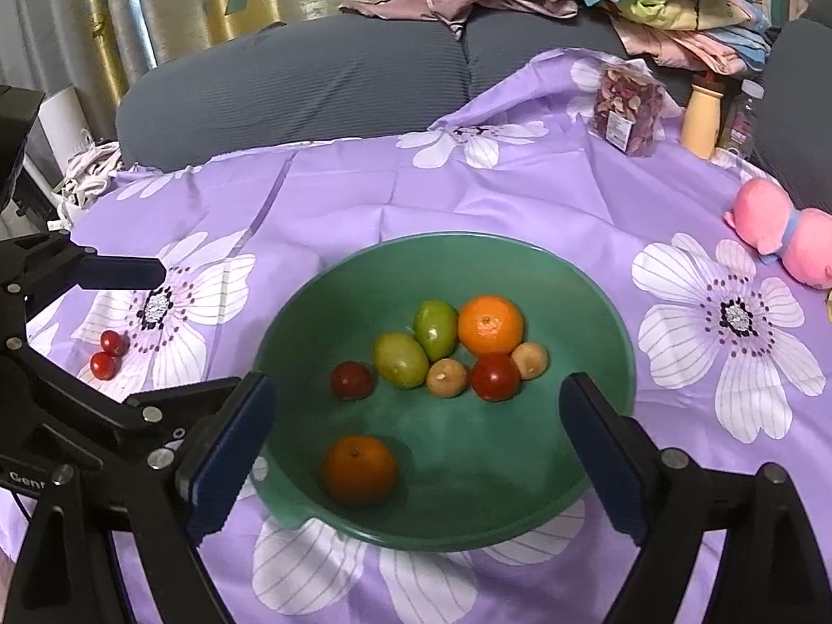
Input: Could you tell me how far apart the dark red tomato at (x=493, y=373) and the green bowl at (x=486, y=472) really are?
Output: Around 63 millimeters, point to point.
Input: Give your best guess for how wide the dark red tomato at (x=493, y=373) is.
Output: Roughly 32 millimeters.
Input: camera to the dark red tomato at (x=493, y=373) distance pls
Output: The depth is 239 millimeters.
